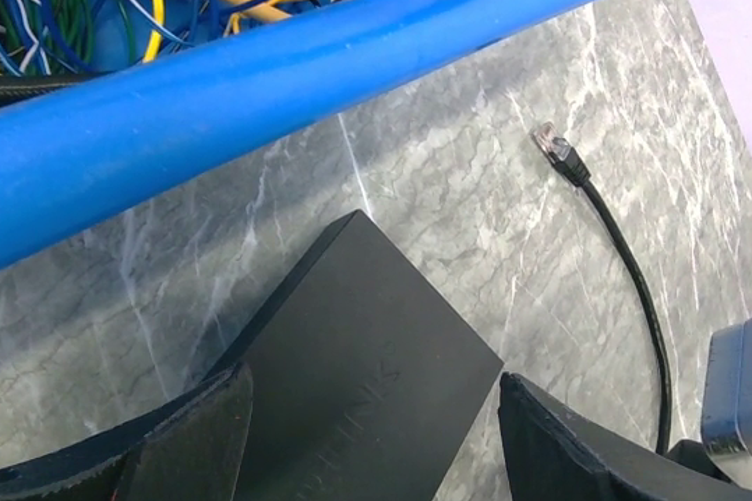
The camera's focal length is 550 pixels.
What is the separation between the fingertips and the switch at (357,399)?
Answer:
6.1 cm
